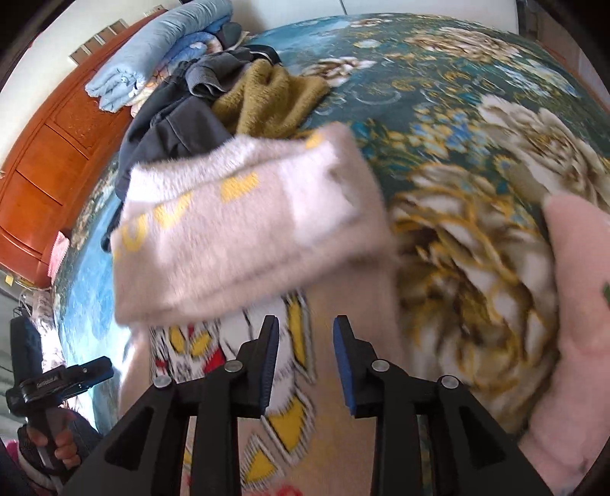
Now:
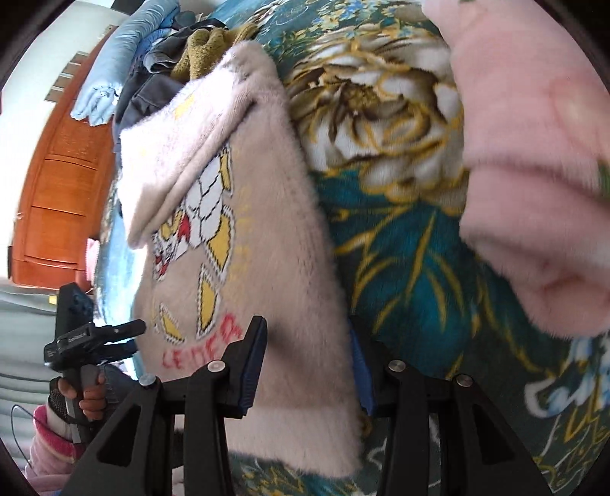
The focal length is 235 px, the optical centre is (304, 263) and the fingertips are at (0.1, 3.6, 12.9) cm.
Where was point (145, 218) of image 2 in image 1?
[147, 311]
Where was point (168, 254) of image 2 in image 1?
[183, 376]
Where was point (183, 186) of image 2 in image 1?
[218, 309]
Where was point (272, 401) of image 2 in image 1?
out of view
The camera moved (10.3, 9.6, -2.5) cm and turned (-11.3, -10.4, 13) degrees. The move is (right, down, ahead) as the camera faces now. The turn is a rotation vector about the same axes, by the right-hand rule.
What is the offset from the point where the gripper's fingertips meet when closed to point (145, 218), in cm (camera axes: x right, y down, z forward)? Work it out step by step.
Match in image 1: (147, 311)
Lens distortion: too large to triangulate
Depth ≈ 25.9 cm
Right of the camera ≈ -21.4 cm
Down from the camera ≈ -6.0 cm
From the fingertips = (right, down, depth) − fingertips = (-21.4, -6.0, 25.9) − (0.1, 3.6, 12.9) = (-21.5, -9.6, 13.0) cm
Between the fingers? no
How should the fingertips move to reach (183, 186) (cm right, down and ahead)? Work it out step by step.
Match in image 1: (218, 309)
Lens distortion: too large to triangulate
Depth ≈ 22.2 cm
Right of the camera ≈ -13.2 cm
Down from the camera ≈ -8.3 cm
From the fingertips = (right, down, depth) − fingertips = (-13.2, -8.3, 22.2) − (0.1, 3.6, 12.9) = (-13.3, -11.9, 9.3) cm
Between the fingers? no
